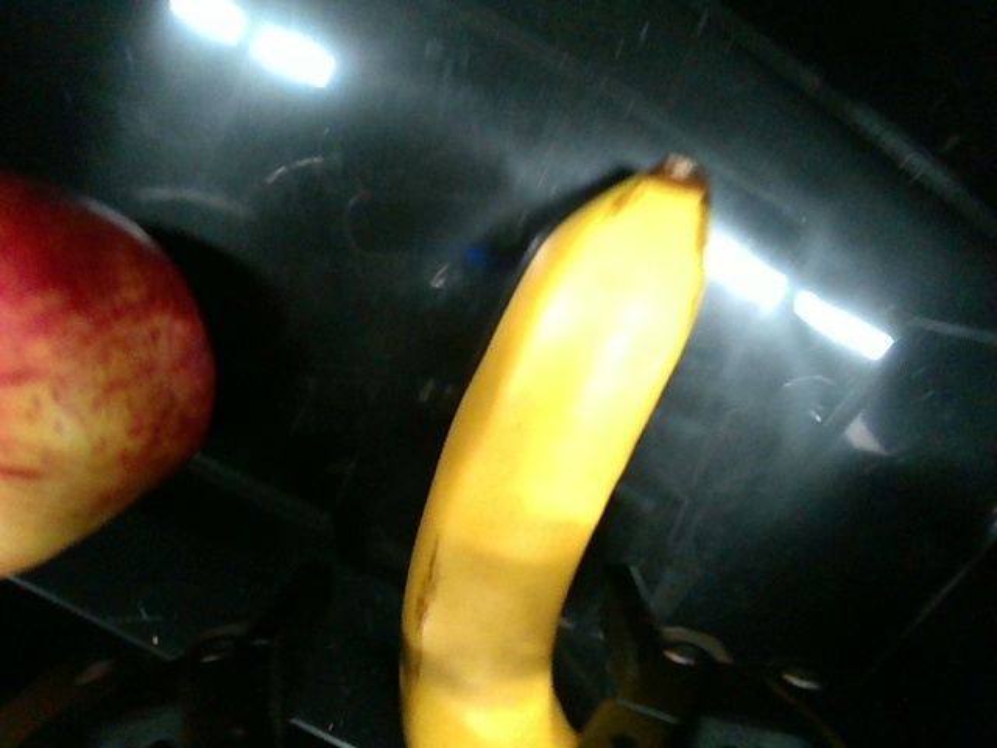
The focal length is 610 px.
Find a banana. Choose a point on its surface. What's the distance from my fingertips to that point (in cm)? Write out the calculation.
Where the fingertips would meet: at (465, 609), depth ≈ 16.4 cm
Banana: at (546, 469), depth ≈ 11.2 cm
Forward = object depth - fingertip depth = 11.2 - 16.4 = -5.2 cm
Right of the fingertips ≈ 1.8 cm
Down from the fingertips ≈ -4.6 cm
Distance = √(forward² + right² + down²) = √((-5.2)² + 1.8² + (-4.6)²) = 7.2 cm
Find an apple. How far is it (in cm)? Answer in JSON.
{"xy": [86, 405], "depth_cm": 9.4}
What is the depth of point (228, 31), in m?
0.133
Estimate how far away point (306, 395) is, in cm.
15.4
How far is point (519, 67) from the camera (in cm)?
13.5
